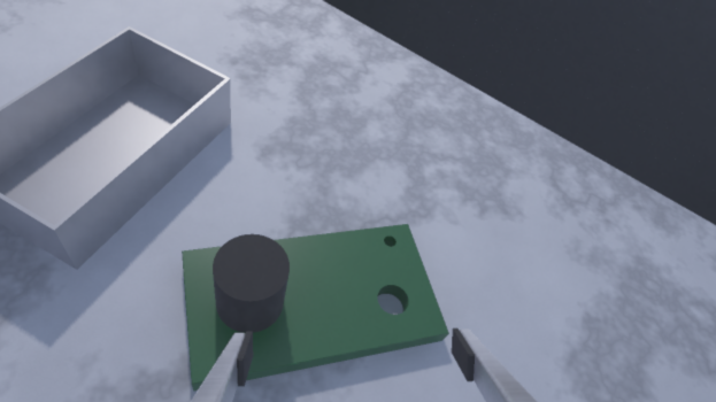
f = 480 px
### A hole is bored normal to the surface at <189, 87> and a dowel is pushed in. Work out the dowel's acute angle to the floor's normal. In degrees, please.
90 deg.

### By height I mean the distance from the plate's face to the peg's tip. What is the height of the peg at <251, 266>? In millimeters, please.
41 mm.

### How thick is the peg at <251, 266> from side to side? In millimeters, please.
37 mm.

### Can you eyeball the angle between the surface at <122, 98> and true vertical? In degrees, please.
90 deg.

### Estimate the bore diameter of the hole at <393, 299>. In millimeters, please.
19 mm.

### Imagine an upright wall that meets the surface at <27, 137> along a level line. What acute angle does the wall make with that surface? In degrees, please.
0 deg.

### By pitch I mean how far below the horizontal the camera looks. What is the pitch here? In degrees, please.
52 deg.

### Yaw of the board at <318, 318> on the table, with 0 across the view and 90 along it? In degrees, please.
15 deg.

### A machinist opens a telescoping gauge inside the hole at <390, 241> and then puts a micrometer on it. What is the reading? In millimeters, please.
8 mm.

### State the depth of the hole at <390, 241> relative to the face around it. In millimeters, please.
5 mm.

